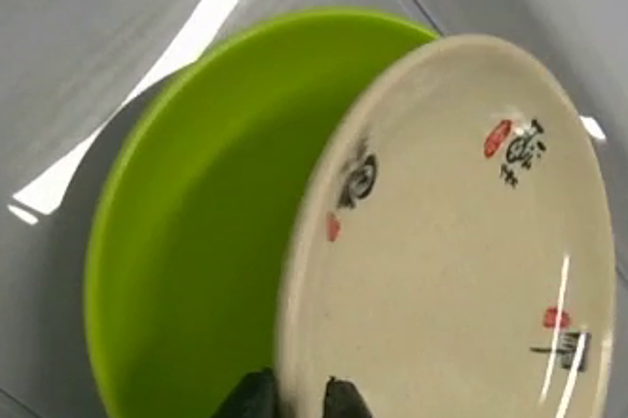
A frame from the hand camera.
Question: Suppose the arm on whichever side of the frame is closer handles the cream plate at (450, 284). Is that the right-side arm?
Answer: yes

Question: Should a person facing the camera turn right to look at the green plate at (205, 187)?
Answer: yes

